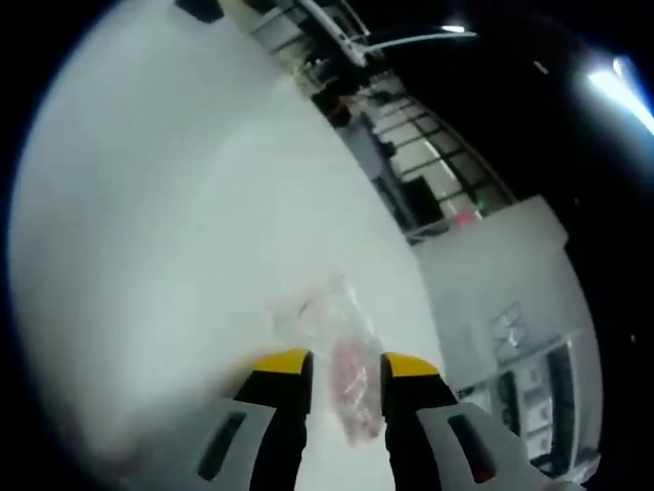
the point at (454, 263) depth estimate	237.3 centimetres
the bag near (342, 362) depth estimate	15.8 centimetres
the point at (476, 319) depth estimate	202.4 centimetres
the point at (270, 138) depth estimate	18.5 centimetres
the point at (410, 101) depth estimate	444.8 centimetres
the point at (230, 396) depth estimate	7.1 centimetres
